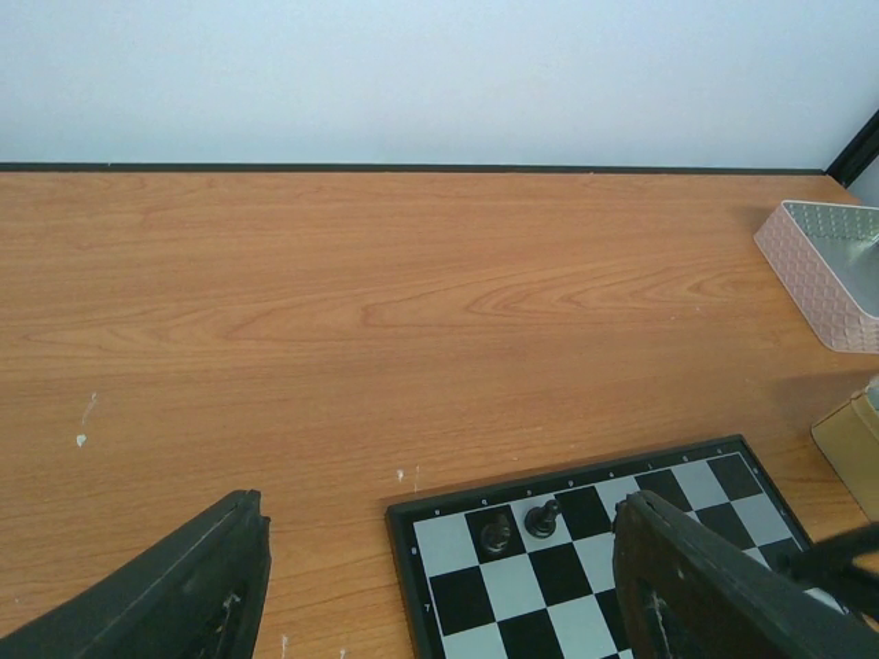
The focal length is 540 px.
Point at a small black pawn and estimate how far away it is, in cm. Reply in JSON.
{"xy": [496, 534], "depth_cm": 32.5}
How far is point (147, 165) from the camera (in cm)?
53.9
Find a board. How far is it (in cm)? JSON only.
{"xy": [541, 597], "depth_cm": 31.2}
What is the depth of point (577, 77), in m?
0.588
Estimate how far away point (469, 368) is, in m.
0.429
